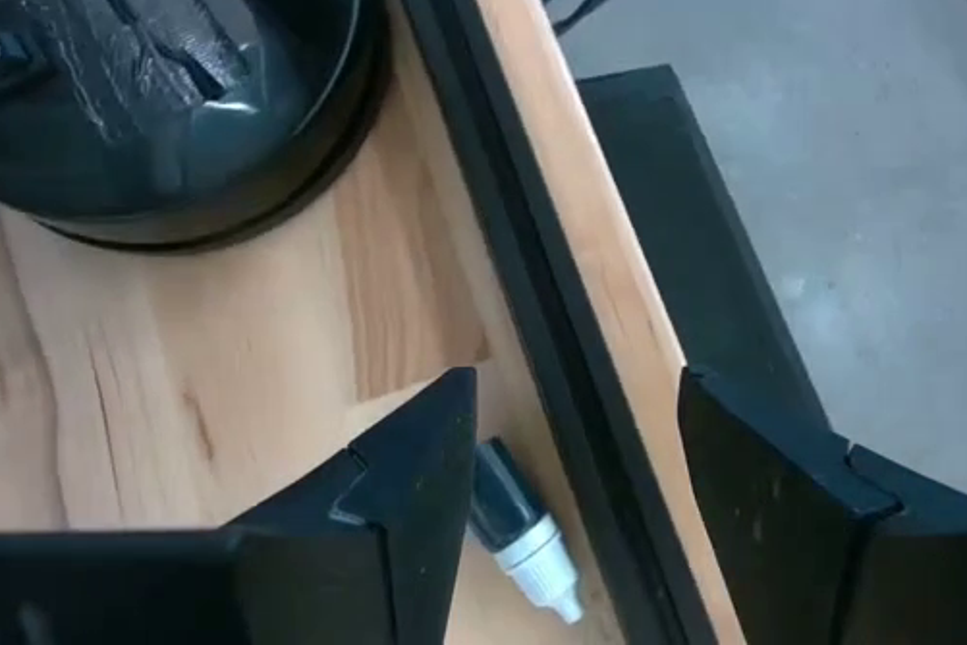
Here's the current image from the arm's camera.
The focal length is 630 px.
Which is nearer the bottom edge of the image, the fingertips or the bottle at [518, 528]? The bottle at [518, 528].
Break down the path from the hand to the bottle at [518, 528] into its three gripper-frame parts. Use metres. Left: 0.014m, down: 0.053m and forward: 0.031m.
